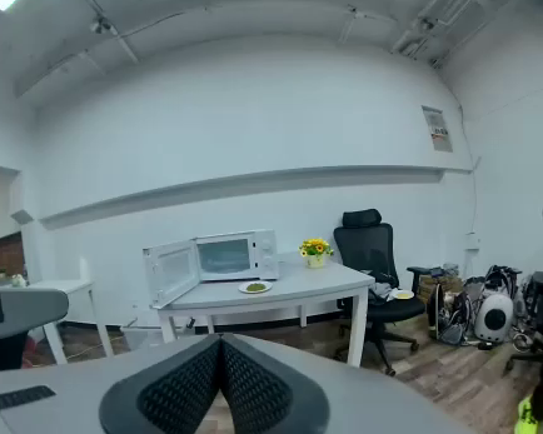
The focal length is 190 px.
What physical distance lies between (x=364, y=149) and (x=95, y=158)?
2676 millimetres

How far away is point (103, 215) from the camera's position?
1485 mm

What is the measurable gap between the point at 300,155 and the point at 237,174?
58.2 centimetres

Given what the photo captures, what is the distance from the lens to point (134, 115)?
4.850ft

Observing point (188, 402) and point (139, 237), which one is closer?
point (188, 402)

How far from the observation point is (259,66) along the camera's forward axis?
5.556ft

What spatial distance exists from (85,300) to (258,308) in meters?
2.21

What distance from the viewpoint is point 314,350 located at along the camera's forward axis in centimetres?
132.1

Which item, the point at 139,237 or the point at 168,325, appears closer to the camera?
the point at 168,325

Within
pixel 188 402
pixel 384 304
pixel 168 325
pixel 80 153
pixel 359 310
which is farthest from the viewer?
pixel 80 153

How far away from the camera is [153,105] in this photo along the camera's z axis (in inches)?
59.59

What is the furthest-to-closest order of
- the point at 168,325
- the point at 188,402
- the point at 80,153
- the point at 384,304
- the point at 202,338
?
1. the point at 80,153
2. the point at 384,304
3. the point at 168,325
4. the point at 202,338
5. the point at 188,402

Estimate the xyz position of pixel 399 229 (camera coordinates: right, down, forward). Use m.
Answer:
(1.376, 0.105, 1.933)

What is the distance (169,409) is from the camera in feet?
0.16

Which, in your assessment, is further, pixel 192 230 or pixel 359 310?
pixel 192 230

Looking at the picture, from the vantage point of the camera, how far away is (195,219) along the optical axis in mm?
1645

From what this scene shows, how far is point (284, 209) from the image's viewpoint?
1769 mm

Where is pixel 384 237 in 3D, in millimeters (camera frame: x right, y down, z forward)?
(992, 153, 1604)

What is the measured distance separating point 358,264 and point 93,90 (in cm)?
336.1

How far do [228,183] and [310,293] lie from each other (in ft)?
4.18

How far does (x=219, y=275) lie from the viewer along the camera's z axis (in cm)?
93.1

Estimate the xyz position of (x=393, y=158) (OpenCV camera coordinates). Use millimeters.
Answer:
(1242, -597, 1828)

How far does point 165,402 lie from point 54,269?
2.95 m
